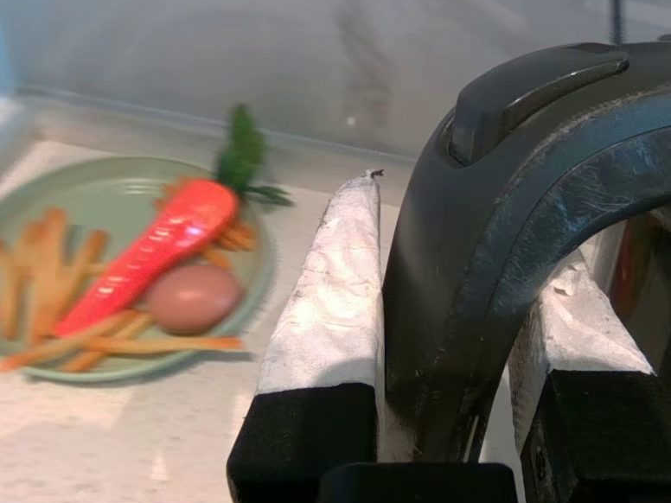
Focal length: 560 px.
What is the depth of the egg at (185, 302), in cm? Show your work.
True size ≈ 5.4 cm
Endpoints: (157, 324), (227, 271)
Size in the image = √((227 − 157)² + (324 − 271)²) = 88 px
Depth = focal length × true size / size in the image = 560 × 5.4 / 88 = 34.4 cm
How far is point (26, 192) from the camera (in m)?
0.411
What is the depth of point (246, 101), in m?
0.453
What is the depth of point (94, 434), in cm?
32.2
